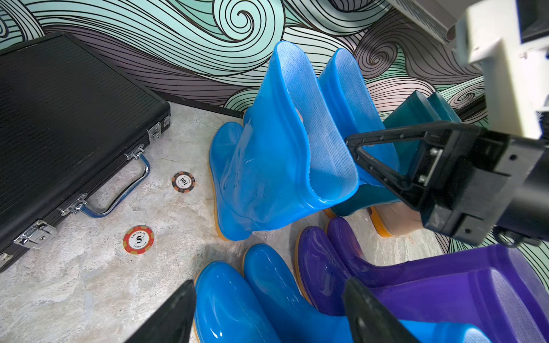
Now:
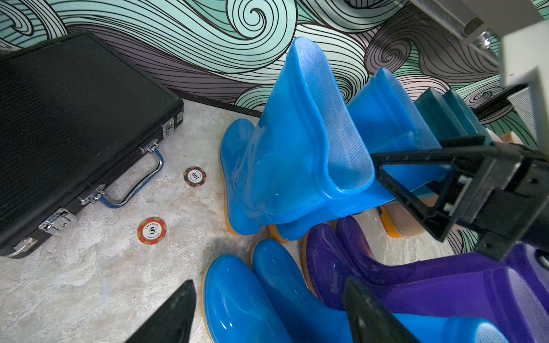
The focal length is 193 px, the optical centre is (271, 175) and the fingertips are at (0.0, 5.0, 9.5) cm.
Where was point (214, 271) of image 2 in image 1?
[204, 279]
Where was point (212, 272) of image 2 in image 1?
[202, 280]
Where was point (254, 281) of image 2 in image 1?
[245, 288]
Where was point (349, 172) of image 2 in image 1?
[334, 179]
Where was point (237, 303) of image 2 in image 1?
[228, 311]
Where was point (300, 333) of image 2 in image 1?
[292, 340]
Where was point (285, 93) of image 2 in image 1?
[268, 98]
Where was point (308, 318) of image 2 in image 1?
[300, 325]
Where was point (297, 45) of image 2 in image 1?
[280, 49]
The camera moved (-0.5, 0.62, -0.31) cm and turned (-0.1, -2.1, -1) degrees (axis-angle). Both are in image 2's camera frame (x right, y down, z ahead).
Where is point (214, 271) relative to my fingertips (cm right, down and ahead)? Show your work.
Match in image 1: (204, 279)
Lens distortion: small
With the camera's turn undone = (204, 279) rotated by (0.1, 2.1, 1) degrees = (210, 276)
Disparity in y = 276 - 271 = 5 px, too small to triangulate
Estimated depth ≈ 28.4 cm
Right of the camera ≈ -8.4 cm
Down from the camera ≈ 13.2 cm
Offset = (right, down, depth) - fingertips = (-8.4, 13.2, 28.4) - (0.0, 5.0, 9.5) = (-8.4, 8.2, 18.9) cm
Is that point where the fingertips would close? no
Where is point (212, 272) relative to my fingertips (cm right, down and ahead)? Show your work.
Match in image 1: (202, 280)
Lens distortion: small
With the camera's turn undone = (202, 280) rotated by (0.1, 2.1, 1) degrees = (208, 277)
Disparity in y = 277 - 272 = 5 px, too small to triangulate
Estimated depth ≈ 28.4 cm
Right of the camera ≈ -8.6 cm
Down from the camera ≈ 13.4 cm
Offset = (right, down, depth) - fingertips = (-8.6, 13.4, 28.4) - (0.0, 5.0, 9.5) = (-8.6, 8.4, 18.9) cm
Is that point where the fingertips would close? no
